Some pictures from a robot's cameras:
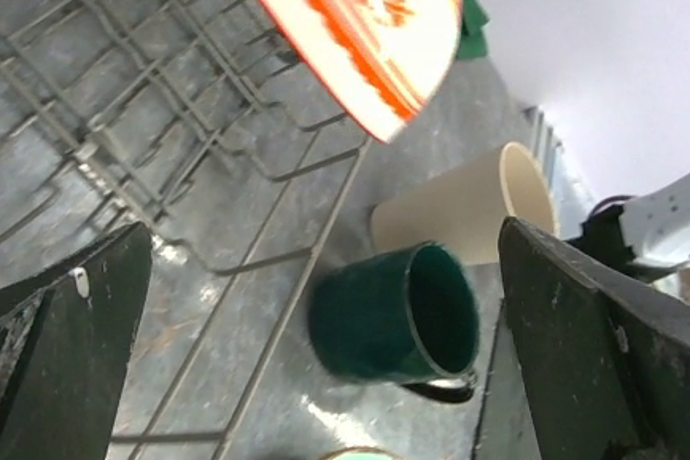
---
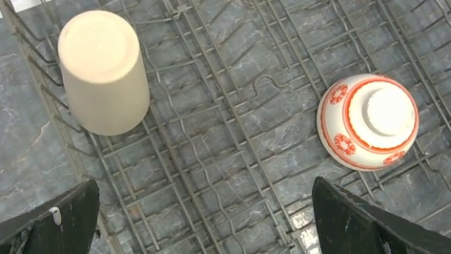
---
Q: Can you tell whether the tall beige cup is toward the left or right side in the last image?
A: left
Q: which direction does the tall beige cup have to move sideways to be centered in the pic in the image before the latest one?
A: left
